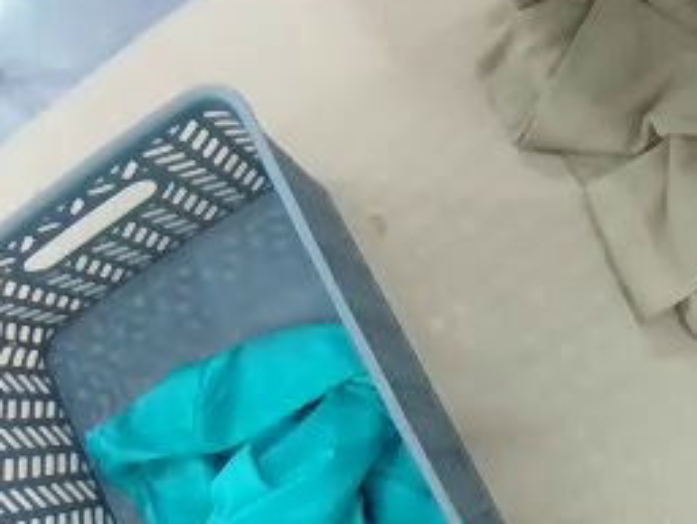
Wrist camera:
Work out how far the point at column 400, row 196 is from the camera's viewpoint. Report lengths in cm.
53.3cm from the camera.
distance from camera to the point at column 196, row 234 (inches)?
Close to 22.0in.
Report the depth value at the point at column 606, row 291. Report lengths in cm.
It's roughly 49.3cm from the lens.
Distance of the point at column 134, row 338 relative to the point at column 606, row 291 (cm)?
Approximately 26.8cm.
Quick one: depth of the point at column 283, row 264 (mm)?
Close to 543mm.
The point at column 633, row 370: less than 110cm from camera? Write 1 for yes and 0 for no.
1
